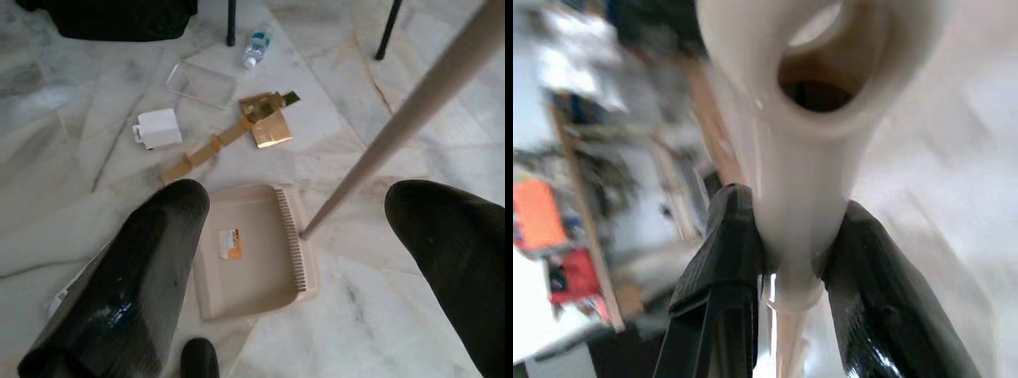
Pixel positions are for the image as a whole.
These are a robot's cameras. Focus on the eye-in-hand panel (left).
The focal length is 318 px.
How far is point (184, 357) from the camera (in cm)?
58.5
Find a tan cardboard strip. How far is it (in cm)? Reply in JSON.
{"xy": [201, 153], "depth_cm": 72.9}
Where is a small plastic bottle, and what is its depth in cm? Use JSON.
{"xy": [255, 48], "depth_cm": 82.3}
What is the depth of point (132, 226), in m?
0.067
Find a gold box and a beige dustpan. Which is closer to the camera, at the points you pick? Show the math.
Gold box: at (268, 118), depth ≈ 75.9 cm
Beige dustpan: at (252, 260), depth ≈ 64.6 cm
Compare the depths: 64.6 < 75.9
Closer to the camera: beige dustpan
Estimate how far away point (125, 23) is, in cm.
78.5
